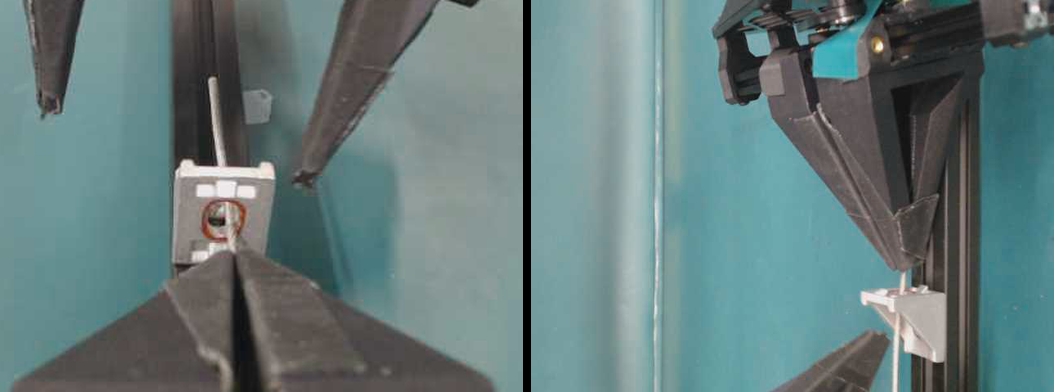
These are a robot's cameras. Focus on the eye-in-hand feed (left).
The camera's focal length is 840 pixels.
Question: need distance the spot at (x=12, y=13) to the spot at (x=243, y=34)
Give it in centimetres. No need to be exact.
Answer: 8 cm

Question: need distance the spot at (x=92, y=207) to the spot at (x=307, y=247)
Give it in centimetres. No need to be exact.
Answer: 6 cm

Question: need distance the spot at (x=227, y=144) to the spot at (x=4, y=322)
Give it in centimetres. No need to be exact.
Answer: 7 cm

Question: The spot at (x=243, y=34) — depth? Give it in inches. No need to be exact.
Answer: 12 in

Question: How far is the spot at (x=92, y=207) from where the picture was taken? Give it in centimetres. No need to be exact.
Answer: 24 cm

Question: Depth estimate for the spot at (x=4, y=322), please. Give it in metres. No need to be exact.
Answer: 0.21 m

